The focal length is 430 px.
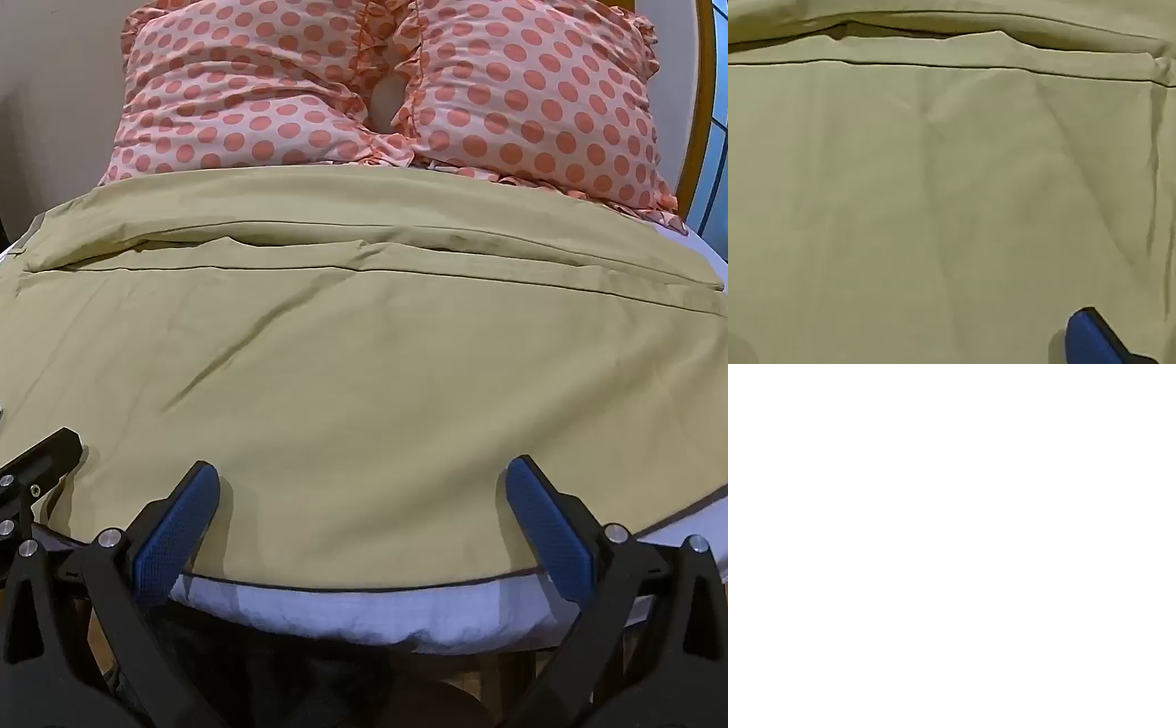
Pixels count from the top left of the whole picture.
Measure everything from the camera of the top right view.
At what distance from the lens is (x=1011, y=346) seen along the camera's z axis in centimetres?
10.9

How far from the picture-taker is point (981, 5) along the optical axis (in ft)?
0.759

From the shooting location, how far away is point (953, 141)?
0.541 feet

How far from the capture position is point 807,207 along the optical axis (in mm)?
135

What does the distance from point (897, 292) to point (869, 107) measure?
88mm

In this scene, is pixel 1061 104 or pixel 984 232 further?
pixel 1061 104

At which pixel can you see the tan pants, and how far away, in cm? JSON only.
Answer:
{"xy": [878, 191], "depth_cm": 14.3}

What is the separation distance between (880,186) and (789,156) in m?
0.038

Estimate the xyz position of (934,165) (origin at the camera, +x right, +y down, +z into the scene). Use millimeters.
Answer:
(-6, -6, 155)

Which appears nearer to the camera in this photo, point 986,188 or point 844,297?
point 844,297

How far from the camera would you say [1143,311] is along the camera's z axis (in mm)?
120

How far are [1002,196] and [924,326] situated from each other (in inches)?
2.19

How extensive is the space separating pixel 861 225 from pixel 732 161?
60mm

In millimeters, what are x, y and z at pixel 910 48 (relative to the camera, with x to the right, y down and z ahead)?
(-20, -70, 215)

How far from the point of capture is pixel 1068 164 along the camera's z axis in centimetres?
16.2

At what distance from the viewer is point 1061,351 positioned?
0.109 m

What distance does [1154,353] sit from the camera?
0.355 feet

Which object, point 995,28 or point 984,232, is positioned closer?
point 984,232
